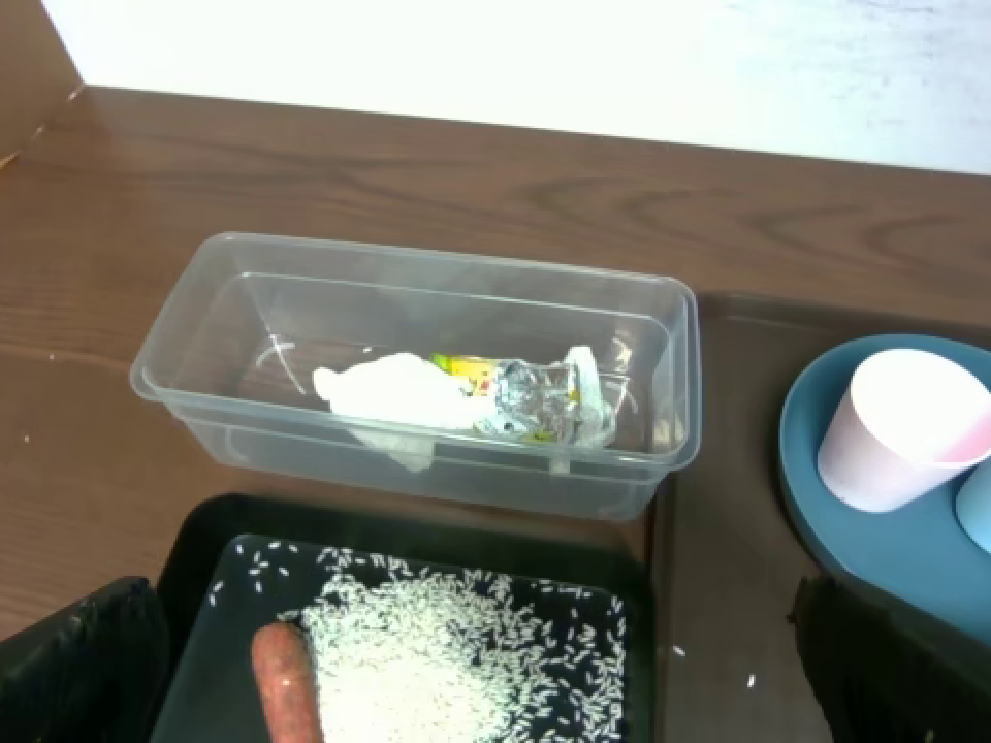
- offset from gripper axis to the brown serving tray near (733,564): 15.5 centimetres right, 20.8 centimetres down
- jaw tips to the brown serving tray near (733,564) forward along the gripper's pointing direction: 23.9 centimetres
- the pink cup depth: 37.9 centimetres
